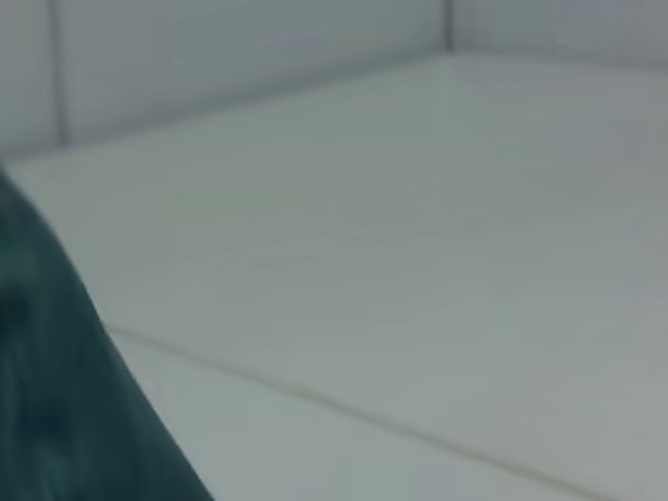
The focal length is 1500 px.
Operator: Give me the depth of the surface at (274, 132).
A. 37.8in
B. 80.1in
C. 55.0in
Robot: A.
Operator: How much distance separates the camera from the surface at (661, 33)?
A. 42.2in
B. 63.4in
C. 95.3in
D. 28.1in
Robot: A.
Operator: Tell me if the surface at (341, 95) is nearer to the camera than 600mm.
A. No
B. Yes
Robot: A.
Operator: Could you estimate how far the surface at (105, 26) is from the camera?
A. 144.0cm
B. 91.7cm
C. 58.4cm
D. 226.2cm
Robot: B.
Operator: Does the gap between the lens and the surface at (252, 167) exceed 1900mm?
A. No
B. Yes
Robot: A.
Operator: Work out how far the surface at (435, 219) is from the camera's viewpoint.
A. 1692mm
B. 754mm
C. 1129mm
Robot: B.
